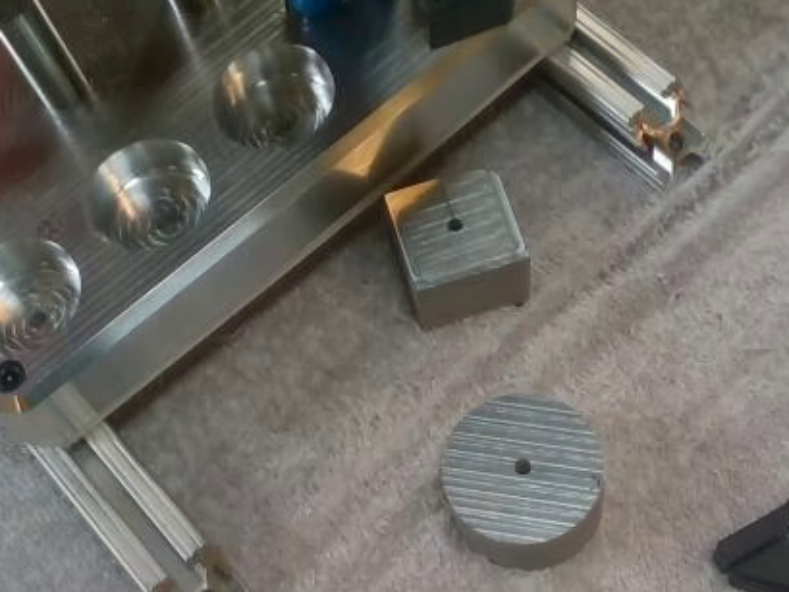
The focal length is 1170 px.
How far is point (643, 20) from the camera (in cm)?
44.7
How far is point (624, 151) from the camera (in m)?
0.422
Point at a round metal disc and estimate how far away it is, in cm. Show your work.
Pixel: (523, 457)
Endpoints: (522, 396), (522, 567)
Apparent size = 567 - 396 = 171 px
Actual size ~ 5.3 cm
Distance = focal length * actual size / apparent size = 1170 * 5.3 / 171 = 36.3 cm
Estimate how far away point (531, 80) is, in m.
0.440
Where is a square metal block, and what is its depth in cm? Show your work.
Pixel: (463, 255)
Endpoints: (441, 179), (480, 310)
Apparent size = sqrt((480 - 441)**2 + (310 - 179)**2) = 137 px
Actual size ~ 4.6 cm
Distance = focal length * actual size / apparent size = 1170 * 4.6 / 137 = 39.3 cm
